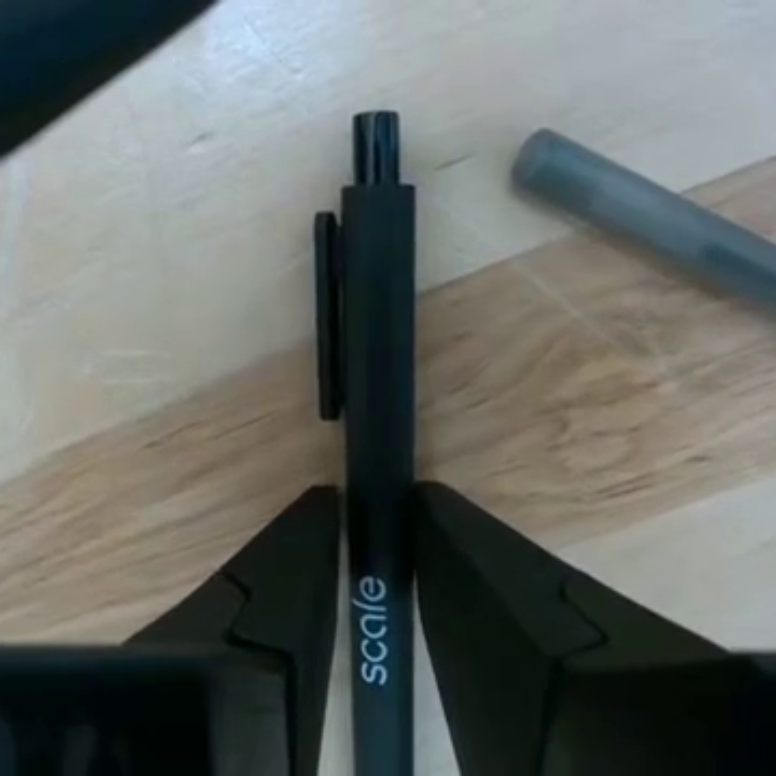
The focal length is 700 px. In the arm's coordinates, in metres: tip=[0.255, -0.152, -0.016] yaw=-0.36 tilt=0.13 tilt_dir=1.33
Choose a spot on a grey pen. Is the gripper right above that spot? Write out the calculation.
Grey pen: pixel (742, 272)
Where the gripper would land: (379, 516)
Gap right in the image: about 0.051 m
Gap up in the image: about 0.038 m
Image right, in the arm's axes = (cos(yaw), sin(yaw)) = (cos(-0.36), sin(-0.36)) = (0.936, -0.352)
Image up, in the arm's axes = (-sin(yaw), cos(yaw)) = (0.352, 0.936)
Move = gap right * image right + gap up * image up = 0.051 * (0.936, -0.352) + 0.038 * (0.352, 0.936) = (0.061, 0.018) m
New position = tip + move = (0.255, -0.152) + (0.061, 0.018) = (0.316, -0.134) m
Distance to move = sqrt(0.061^2 + 0.018^2) = 0.064 m
Lined up (within 0.02 m)? 0.064 >= 0.02, so no
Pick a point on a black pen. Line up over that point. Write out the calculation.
Black pen: pixel (373, 324)
Where the gripper would land: (379, 516)
Gap right in the image: about -0.002 m
Gap up in the image: about 0.031 m
Image right, in the arm's axes = (cos(yaw), sin(yaw)) = (cos(-0.36), sin(-0.36)) = (0.936, -0.352)
Image up, in the arm's axes = (-sin(yaw), cos(yaw)) = (0.352, 0.936)
Move = gap right * image right + gap up * image up = -0.002 * (0.936, -0.352) + 0.031 * (0.352, 0.936) = (0.009, 0.030) m
New position = tip + move = (0.255, -0.152) + (0.009, 0.030) = (0.264, -0.122) m
Distance to move = sqrt(0.009^2 + 0.030^2) = 0.031 m
Lined up already (within 0.02 m)? 0.031 >= 0.02, so no
